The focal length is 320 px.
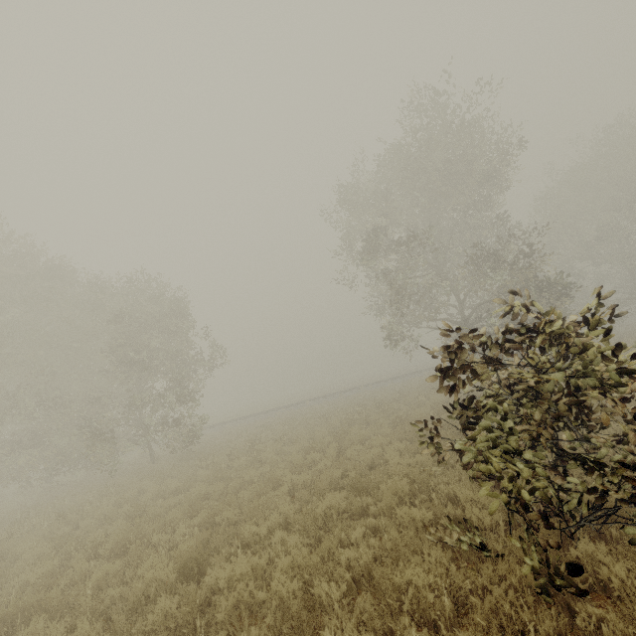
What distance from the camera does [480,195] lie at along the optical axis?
19703 mm

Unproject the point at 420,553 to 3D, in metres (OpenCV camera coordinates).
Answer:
(1.65, 3.78, 5.11)

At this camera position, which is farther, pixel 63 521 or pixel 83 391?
pixel 83 391

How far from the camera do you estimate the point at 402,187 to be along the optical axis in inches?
814

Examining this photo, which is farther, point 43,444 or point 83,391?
point 83,391

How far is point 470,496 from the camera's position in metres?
5.88

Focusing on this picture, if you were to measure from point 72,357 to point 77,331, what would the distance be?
8.83ft

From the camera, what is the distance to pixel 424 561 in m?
4.57

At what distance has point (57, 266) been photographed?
780 inches

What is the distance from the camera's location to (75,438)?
1789 centimetres

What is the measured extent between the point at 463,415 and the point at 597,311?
2.18m

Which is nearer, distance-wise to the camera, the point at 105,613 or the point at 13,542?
the point at 105,613

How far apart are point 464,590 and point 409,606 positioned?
0.73m

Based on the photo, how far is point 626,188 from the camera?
26594 mm

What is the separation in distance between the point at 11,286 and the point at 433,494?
76.6ft

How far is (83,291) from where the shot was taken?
19.3m

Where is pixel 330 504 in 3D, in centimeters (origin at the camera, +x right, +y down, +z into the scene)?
(28, 413, 704)

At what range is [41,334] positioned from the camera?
734 inches

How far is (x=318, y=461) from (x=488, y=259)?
1359 cm

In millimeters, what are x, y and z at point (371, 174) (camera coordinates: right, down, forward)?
(3924, -10598, 23469)

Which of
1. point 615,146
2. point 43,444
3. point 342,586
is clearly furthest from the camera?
point 615,146

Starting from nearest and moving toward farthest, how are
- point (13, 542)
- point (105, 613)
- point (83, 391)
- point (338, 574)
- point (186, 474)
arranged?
point (338, 574)
point (105, 613)
point (13, 542)
point (186, 474)
point (83, 391)

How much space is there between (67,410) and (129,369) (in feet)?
11.8
